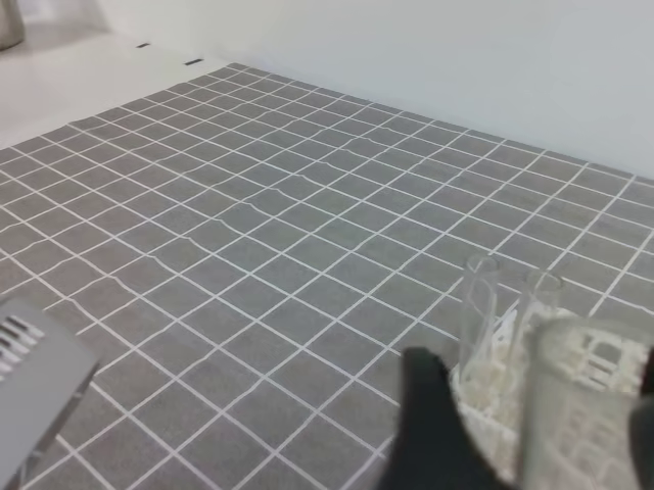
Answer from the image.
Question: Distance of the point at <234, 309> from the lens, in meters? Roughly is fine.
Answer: It's roughly 0.48 m from the lens.

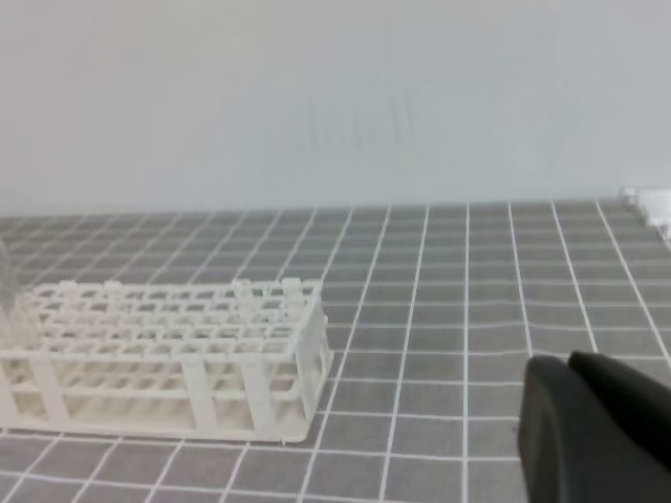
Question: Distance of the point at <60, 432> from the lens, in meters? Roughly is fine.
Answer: It's roughly 0.46 m from the lens.

